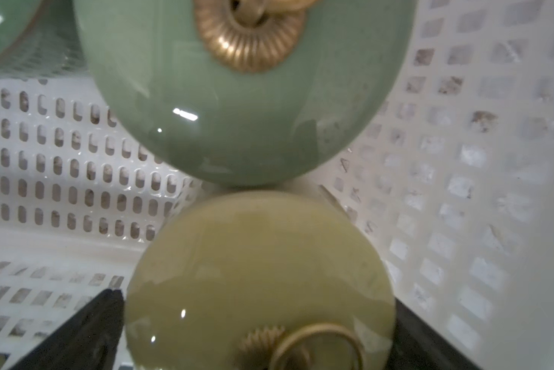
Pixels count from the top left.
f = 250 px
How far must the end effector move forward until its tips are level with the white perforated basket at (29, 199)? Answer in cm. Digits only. 6.1
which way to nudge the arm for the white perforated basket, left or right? left
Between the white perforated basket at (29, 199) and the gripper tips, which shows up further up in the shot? the white perforated basket at (29, 199)
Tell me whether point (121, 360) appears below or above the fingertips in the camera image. below
